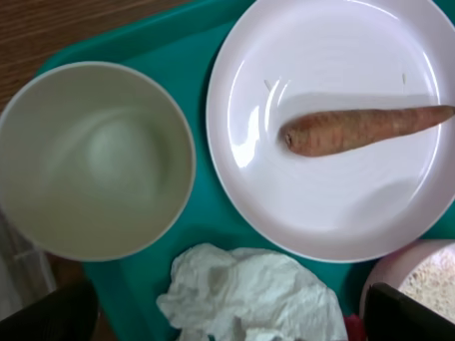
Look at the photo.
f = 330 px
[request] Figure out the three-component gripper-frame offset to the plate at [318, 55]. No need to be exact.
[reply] right 6 cm; up 5 cm; forward 16 cm
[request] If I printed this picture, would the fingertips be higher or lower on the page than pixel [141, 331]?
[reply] higher
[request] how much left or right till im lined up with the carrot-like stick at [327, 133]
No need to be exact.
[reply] right 6 cm
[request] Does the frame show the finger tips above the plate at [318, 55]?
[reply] no
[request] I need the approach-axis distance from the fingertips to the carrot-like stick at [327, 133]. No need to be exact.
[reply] ~12 cm
